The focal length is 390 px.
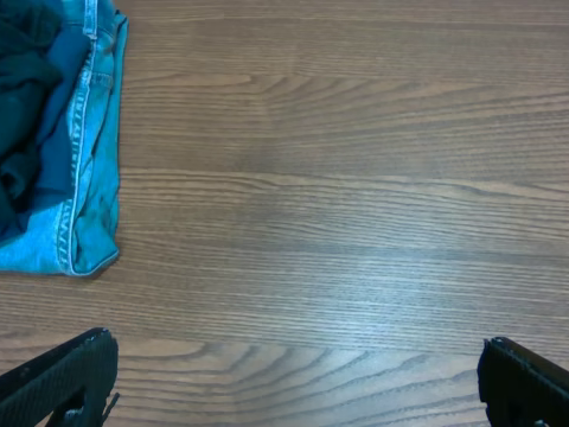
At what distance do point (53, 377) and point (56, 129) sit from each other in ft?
1.128

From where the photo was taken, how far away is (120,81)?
0.430 metres

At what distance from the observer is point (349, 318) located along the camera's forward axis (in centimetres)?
32.5

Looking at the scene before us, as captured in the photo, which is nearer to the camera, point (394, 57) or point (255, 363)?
point (255, 363)

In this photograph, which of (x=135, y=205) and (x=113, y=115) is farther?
(x=113, y=115)

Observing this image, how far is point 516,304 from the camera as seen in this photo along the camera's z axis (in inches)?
12.67

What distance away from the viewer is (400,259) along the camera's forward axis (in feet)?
1.123

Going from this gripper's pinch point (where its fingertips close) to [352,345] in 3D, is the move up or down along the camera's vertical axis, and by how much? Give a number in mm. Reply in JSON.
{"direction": "down", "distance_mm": 76}

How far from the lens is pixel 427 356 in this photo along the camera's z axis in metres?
0.310

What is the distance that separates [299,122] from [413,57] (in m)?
0.157

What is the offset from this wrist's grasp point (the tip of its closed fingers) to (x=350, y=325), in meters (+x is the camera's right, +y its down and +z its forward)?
(0.052, 0.061, 0.227)

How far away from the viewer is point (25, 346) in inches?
12.94

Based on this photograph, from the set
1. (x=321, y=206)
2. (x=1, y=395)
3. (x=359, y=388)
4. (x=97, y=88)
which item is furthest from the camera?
(x=97, y=88)

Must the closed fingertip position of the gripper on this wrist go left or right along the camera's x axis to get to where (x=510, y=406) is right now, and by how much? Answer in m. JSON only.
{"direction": "right", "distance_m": 0.046}

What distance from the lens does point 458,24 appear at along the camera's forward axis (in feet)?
1.470

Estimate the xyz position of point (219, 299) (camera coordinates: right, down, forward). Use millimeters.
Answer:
(-56, 74, 336)

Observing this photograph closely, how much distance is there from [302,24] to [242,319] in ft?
1.134

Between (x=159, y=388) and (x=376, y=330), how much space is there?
18.2 centimetres

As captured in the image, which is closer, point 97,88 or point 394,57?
point 97,88

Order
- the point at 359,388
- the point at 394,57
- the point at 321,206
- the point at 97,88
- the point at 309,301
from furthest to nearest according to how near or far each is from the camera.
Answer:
the point at 394,57
the point at 97,88
the point at 321,206
the point at 309,301
the point at 359,388

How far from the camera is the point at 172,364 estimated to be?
1.043 feet

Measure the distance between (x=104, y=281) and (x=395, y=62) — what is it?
1.232 feet

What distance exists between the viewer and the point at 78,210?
346mm

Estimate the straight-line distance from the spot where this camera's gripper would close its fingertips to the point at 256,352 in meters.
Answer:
0.239

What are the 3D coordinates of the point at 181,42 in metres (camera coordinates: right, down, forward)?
(-0.119, -0.200, 0.454)

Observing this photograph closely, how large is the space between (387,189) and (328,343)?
0.154 meters

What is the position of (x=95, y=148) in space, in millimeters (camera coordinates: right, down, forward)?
(-182, -62, 379)
